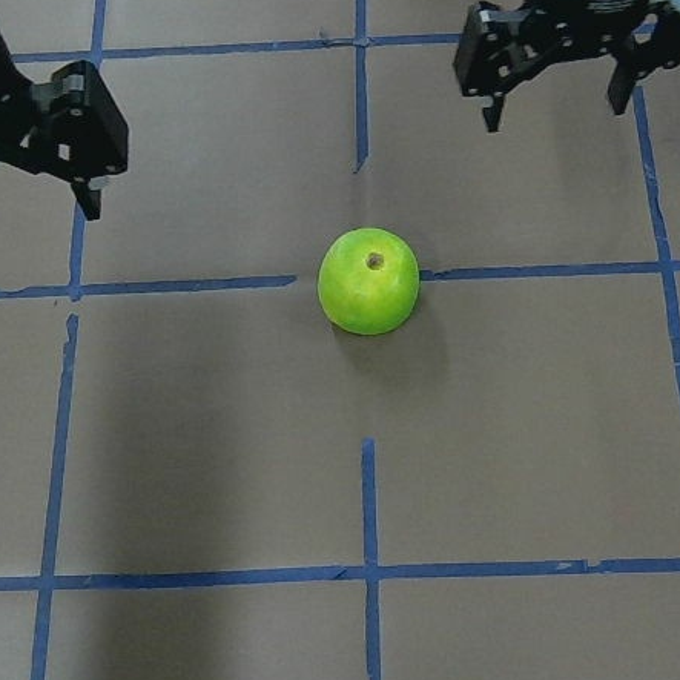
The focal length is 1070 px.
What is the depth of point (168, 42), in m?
0.993
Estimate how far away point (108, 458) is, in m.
0.831
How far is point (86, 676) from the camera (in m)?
0.768
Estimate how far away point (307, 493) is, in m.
0.810
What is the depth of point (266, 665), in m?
0.764
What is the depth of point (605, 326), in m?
0.861
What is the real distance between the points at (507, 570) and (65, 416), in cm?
36.1
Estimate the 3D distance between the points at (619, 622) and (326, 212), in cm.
39.8
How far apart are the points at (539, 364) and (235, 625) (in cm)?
30.4
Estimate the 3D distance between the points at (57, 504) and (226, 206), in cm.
28.1
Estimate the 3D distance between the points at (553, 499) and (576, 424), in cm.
6.3
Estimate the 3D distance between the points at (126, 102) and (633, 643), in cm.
62.1
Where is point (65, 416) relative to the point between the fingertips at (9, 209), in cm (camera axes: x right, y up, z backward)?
-3.7, -14.3, -26.1
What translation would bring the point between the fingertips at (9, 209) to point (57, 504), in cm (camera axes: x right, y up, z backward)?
-3.7, -20.7, -23.7
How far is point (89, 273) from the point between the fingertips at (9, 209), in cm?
31.7
